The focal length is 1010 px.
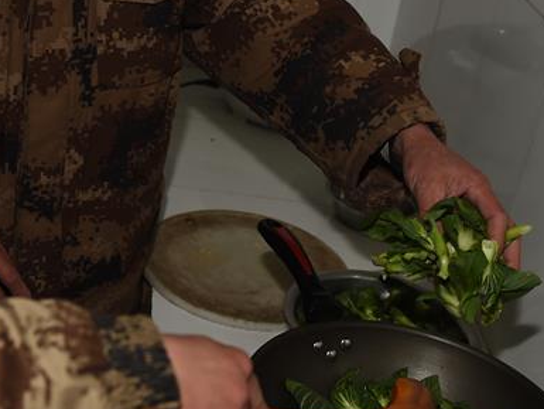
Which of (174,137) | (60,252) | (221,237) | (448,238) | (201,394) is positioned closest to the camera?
(201,394)

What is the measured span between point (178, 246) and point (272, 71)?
1.39ft

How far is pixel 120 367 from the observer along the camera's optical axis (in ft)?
2.63

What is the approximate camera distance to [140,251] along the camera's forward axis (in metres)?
1.72

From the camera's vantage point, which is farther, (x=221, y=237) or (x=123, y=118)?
(x=221, y=237)

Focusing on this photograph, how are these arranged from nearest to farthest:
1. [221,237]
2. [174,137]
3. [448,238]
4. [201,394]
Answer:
[201,394] → [448,238] → [221,237] → [174,137]

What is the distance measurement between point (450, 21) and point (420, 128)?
0.72 meters

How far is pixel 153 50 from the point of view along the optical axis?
157cm

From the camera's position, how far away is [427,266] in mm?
1386

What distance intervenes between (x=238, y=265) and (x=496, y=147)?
0.49 metres

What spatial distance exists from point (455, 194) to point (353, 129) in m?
0.18

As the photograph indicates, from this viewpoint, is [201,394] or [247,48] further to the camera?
[247,48]

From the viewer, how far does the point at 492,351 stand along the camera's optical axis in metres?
1.67

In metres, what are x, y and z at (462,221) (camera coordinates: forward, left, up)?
(1.36, -0.25, -0.02)

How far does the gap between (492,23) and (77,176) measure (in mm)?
813

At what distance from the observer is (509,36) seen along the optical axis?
1.78m

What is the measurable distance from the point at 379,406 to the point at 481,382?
17cm

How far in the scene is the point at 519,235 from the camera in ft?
4.43

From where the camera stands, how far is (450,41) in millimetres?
2118

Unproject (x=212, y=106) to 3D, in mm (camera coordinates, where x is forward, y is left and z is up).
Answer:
(2498, 147, 241)

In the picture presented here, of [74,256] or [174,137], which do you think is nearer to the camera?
[74,256]

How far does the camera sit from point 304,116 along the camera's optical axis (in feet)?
5.09

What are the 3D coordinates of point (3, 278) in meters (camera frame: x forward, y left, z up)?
(1.34, 0.36, -0.10)
